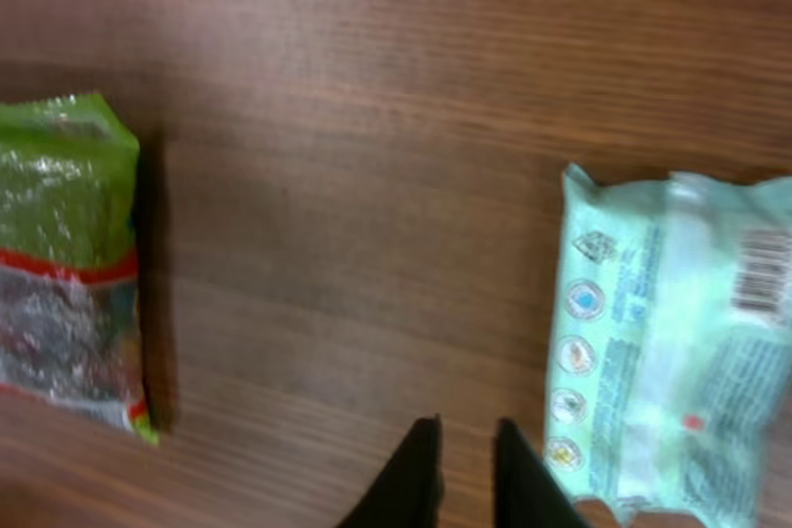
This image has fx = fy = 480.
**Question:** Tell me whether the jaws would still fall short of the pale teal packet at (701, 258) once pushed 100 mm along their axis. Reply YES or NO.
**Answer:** NO

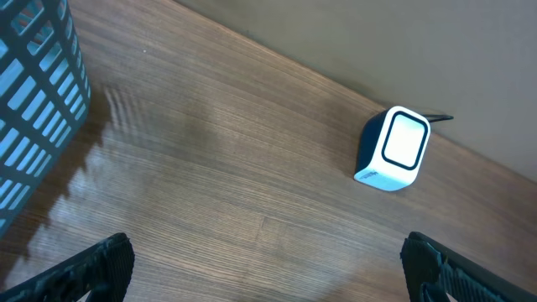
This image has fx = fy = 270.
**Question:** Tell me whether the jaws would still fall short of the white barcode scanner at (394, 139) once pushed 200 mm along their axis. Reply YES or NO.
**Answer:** YES

